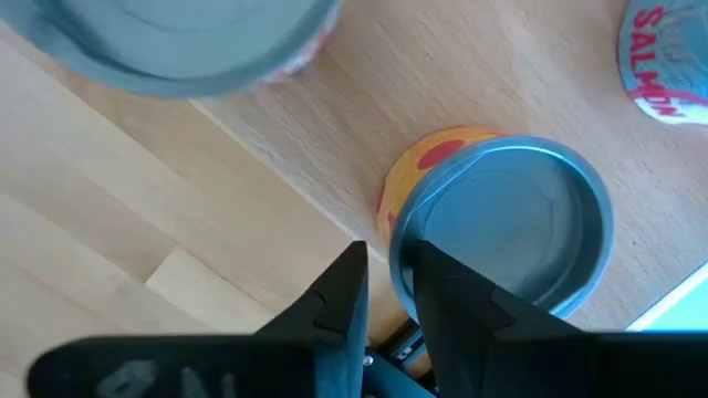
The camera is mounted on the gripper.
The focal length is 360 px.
> Tell me the distance from the camera to the can labelled salmon located at (664,55).
11 cm
> Robot, how far up or down in your own frame do you need to shift to line up with the can labelled salmon located at (664,55)?
6 cm up
> Give the lateral move that would center the gripper on the can labelled salmon located at (664,55).
8 cm right
